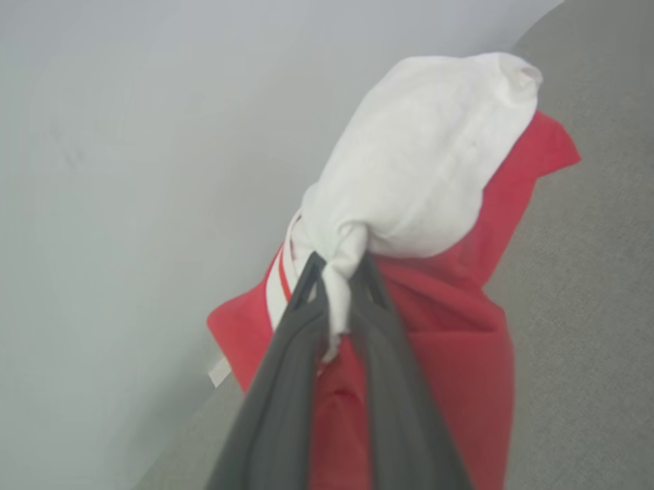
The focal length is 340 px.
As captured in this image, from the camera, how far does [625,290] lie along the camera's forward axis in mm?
299

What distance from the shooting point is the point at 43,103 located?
0.29m

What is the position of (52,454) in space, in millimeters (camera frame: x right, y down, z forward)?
(-443, 338, 552)

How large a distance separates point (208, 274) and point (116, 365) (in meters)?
0.19

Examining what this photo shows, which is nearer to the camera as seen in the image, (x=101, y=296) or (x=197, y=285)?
(x=101, y=296)

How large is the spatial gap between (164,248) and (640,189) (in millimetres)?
577

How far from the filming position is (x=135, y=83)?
327 mm

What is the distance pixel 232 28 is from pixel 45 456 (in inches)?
27.35

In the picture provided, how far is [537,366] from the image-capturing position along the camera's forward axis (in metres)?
0.30

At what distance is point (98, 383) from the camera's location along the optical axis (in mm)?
525

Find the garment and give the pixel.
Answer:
(464, 326)

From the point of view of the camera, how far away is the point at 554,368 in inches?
11.64

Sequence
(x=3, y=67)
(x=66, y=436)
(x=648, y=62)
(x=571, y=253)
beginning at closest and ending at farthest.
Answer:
1. (x=3, y=67)
2. (x=571, y=253)
3. (x=648, y=62)
4. (x=66, y=436)

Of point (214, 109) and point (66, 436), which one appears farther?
point (66, 436)

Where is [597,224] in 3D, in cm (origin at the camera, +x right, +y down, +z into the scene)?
(29.0, -2.2, 33.3)

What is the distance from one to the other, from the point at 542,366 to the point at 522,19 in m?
0.74

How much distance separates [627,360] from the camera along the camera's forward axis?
0.912 ft

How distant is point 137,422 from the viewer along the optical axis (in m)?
0.63
